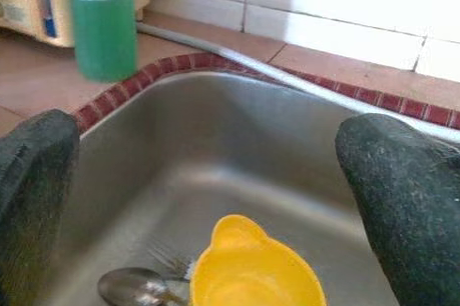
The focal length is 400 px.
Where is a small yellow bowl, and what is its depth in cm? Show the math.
Pixel: (257, 293)
Edges: (191, 280), (318, 280)
Apparent span = 318 - 191 = 127 px
Physical span: about 10.7 cm
Depth = focal length * physical span / apparent span = 400 * 10.7 / 127 = 33.7 cm
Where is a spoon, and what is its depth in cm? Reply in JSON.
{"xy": [136, 290], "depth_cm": 37.6}
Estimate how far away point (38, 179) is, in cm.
7.3
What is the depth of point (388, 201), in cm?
7.8
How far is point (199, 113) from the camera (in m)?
0.448
